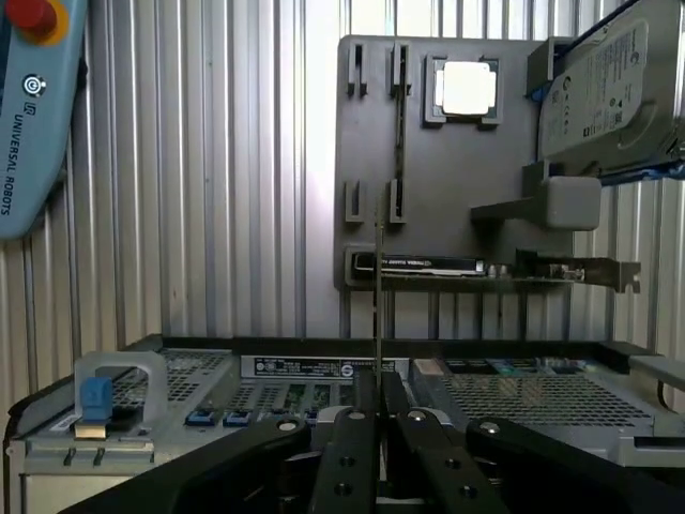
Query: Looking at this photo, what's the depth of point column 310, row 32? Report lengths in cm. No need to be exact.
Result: 36
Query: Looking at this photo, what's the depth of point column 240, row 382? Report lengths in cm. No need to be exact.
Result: 34
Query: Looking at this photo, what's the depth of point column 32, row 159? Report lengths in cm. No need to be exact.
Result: 33
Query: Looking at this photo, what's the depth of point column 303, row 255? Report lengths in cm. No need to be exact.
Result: 37
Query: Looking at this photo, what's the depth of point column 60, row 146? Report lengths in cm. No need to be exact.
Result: 33
